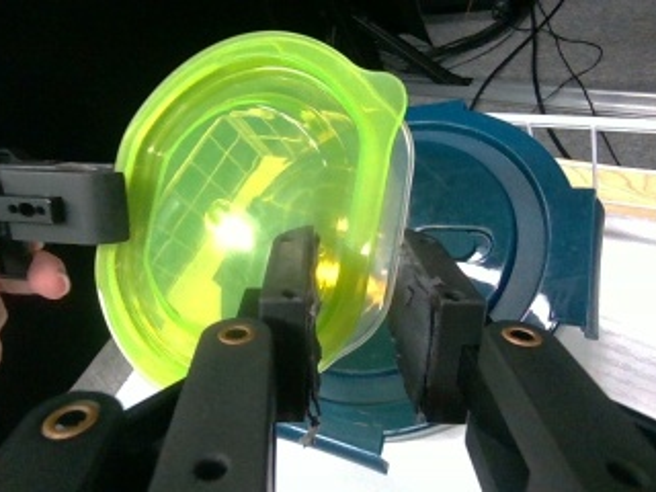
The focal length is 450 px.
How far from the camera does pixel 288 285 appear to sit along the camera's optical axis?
8.0cm

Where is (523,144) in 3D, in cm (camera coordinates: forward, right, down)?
(17.3, 7.5, -3.9)

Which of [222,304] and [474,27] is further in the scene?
[474,27]

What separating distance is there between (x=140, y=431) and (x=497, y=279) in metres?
0.123

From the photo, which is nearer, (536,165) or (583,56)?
(536,165)

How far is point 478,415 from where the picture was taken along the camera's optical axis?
0.075 m

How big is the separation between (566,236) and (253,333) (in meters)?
0.120

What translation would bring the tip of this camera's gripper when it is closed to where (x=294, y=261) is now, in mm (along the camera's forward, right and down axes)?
(-23, -11, -3)

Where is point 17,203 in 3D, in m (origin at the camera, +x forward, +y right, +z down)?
(0.134, -0.097, -0.013)

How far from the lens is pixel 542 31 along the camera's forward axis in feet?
4.881

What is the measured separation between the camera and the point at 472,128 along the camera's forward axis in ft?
0.614

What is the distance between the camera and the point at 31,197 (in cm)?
13.4

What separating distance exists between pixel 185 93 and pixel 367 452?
127mm

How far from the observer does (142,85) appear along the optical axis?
3.438 ft

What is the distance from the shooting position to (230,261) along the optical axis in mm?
139

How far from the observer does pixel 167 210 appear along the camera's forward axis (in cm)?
14.7

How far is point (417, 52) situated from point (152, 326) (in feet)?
5.001

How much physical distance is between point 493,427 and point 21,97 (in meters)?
1.082

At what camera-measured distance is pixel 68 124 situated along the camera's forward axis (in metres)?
0.945

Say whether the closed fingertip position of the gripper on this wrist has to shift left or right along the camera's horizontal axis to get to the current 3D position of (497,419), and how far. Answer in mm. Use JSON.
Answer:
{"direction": "right", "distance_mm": 22}

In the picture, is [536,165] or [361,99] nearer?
[361,99]

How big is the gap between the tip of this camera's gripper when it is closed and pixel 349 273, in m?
0.008

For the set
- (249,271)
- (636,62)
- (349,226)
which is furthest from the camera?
(636,62)

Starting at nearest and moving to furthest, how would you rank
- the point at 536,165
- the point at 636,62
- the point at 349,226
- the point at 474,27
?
1. the point at 349,226
2. the point at 536,165
3. the point at 636,62
4. the point at 474,27

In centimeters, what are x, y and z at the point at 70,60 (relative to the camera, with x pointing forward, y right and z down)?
(92.4, -55.1, -39.8)

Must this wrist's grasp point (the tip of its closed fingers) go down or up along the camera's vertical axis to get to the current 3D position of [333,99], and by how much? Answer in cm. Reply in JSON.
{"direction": "up", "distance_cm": 4.9}

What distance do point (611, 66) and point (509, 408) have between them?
5.169ft
